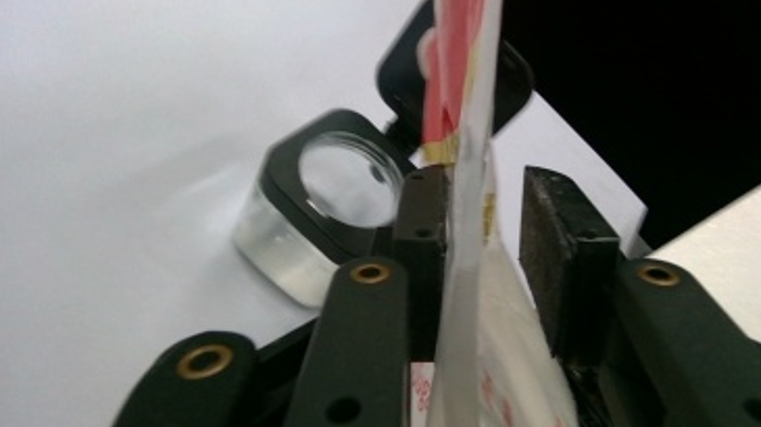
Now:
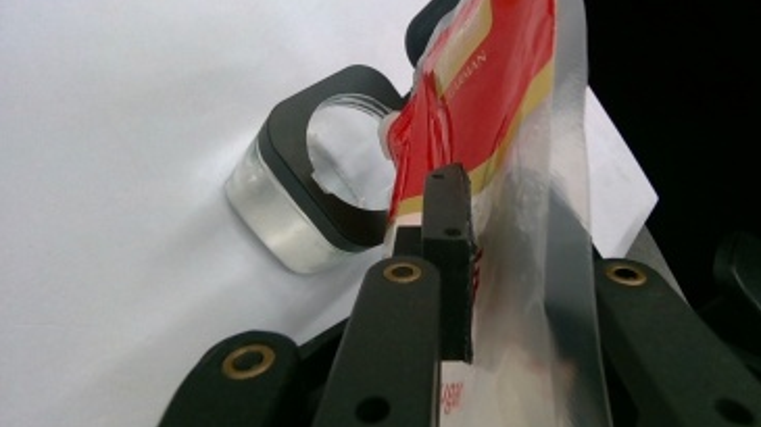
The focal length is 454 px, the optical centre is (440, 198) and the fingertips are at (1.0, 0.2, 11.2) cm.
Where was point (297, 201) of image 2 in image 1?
[298, 227]
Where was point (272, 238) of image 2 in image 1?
[281, 276]
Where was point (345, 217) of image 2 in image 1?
[344, 235]
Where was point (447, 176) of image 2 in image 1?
[426, 176]
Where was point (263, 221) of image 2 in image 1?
[271, 261]
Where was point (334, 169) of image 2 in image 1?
[331, 210]
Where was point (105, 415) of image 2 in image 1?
out of view
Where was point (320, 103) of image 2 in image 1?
[308, 141]
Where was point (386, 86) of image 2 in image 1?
[366, 124]
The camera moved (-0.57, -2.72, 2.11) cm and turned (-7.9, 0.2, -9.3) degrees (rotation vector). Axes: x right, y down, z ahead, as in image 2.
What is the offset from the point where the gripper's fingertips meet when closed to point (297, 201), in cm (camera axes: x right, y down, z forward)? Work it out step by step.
Match in image 1: (298, 227)
Lens distortion: small
Corrected for the turn = (298, 227) rotated by (7.9, -0.2, 9.3) degrees = (298, 141)
Parallax in y = 141 - 201 = -60 px
Pixels from centre = 141 - 198 = -57 px
Depth = (focal length * move down - pixels from centre * move ahead) / parallax = (454 * (-2.72) - (-57) * 2.11) / (-60) = (-1234.88 - (-120.27)) / (-60) = -1114.61 / (-60) = 18.6 cm
Right of the camera = (x - centre x) * depth / focal length = (297 - 440) * 18.6 / 454 = -5.9 cm
Down from the camera = (y - centre y) * depth / focal length = (201 - 198) * 18.6 / 454 = 0.1 cm
Offset = (right, down, depth) - fingertips = (-5.9, 0.1, 18.6) - (1.0, 0.2, 11.2) = (-6.9, -0.1, 7.4) cm
Between the fingers? no
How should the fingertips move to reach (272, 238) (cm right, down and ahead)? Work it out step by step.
Match in image 1: (281, 276)
Lens distortion: small
Corrected for the turn = (281, 276) rotated by (7.9, -0.2, 9.3) degrees = (275, 187)
Parallax in y = 187 - 238 = -51 px
Pixels from centre = 187 - 198 = -11 px
Depth = (focal length * move down - pixels from centre * move ahead) / parallax = (454 * (-2.72) - (-11) * 2.11) / (-51) = (-1234.88 - (-23.21)) / (-51) = -1211.67 / (-51) = 23.8 cm
Right of the camera = (x - centre x) * depth / focal length = (272 - 440) * 23.8 / 454 = -8.8 cm
Down from the camera = (y - centre y) * depth / focal length = (238 - 198) * 23.8 / 454 = 2.1 cm
Offset = (right, down, depth) - fingertips = (-8.8, 2.1, 23.8) - (1.0, 0.2, 11.2) = (-9.8, 1.9, 12.6) cm
Between the fingers? no
